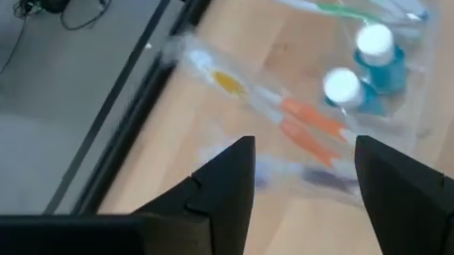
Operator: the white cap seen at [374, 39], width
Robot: 0.023 metres
